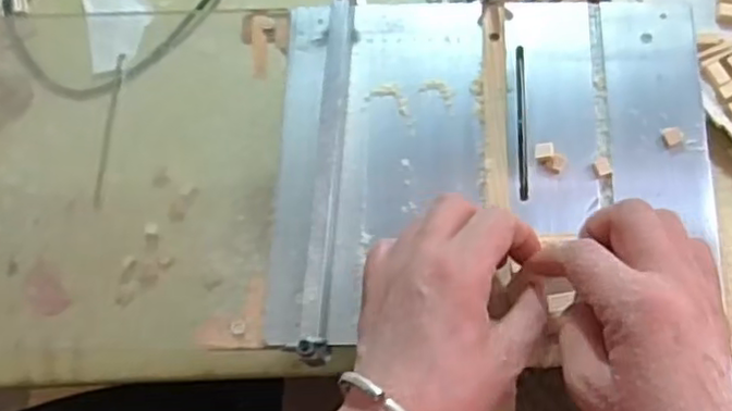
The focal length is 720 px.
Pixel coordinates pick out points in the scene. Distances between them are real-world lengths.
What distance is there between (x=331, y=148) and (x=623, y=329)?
213 millimetres

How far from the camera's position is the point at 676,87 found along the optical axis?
0.429 m

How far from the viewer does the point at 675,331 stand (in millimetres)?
295

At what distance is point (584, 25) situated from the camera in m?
0.459

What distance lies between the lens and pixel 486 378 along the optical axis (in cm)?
32.7

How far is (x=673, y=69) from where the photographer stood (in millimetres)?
433

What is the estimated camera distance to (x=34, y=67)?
2.030 feet

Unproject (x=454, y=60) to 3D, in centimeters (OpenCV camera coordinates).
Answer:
(6.0, -9.3, 46.4)

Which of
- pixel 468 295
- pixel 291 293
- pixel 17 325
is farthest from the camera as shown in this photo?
pixel 17 325

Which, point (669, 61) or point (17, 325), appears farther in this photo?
point (17, 325)

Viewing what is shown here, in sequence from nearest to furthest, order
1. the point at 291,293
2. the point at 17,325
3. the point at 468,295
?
the point at 468,295 → the point at 291,293 → the point at 17,325

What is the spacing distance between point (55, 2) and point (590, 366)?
535 mm

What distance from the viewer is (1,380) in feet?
1.802

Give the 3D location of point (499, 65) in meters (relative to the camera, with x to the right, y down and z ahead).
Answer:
(0.088, -0.089, 0.454)

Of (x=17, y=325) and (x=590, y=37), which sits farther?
(x=17, y=325)

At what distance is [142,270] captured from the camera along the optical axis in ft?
1.816

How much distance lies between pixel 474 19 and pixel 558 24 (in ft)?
0.181

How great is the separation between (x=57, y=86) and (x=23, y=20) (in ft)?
0.249

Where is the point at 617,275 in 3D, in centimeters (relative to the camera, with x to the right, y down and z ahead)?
(11.4, 3.2, 31.1)

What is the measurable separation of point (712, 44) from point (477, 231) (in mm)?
300

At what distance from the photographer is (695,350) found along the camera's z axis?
0.301 meters

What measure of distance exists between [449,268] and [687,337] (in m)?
0.112

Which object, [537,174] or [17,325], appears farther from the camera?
[17,325]
